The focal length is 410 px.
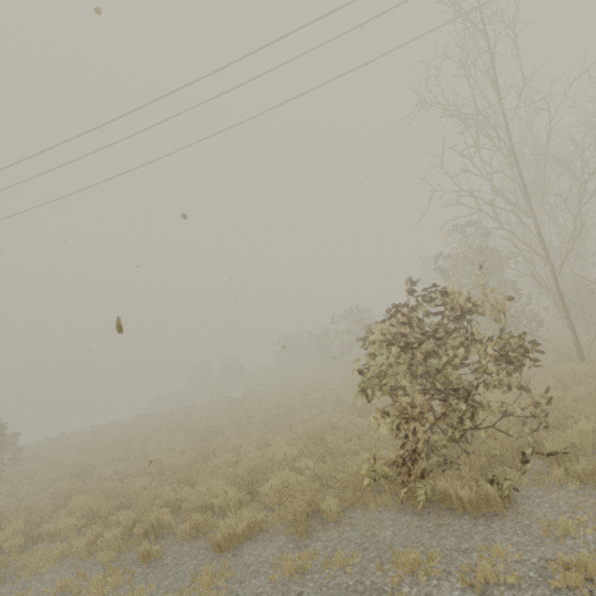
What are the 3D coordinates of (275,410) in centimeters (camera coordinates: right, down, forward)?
(-88, 443, 1557)

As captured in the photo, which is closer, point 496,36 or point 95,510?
point 95,510

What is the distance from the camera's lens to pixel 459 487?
18.0 ft

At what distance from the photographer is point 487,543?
466 cm

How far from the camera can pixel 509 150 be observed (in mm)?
10446

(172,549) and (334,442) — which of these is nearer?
(172,549)

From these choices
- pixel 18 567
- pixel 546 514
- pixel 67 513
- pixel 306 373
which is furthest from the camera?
pixel 306 373

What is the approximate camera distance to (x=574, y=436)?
6476mm

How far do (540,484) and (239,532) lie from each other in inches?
177

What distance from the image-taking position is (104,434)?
21.7 m

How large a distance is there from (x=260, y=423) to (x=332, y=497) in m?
8.09

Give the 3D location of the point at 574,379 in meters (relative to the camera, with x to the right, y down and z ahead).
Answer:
(6.31, 1.93, 9.32)

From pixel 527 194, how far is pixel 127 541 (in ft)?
40.7

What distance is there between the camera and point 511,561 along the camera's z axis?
4.25 meters

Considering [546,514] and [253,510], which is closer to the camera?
[546,514]

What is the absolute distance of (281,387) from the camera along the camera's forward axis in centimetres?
2121

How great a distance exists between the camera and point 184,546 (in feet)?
21.8

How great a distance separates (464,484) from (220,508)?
4.57 meters

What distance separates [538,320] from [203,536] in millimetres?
12806

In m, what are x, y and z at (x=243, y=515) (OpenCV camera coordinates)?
(-0.92, 3.68, 6.63)

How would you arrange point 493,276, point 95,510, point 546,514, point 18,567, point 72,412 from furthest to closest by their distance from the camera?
point 72,412 > point 493,276 > point 95,510 > point 18,567 > point 546,514
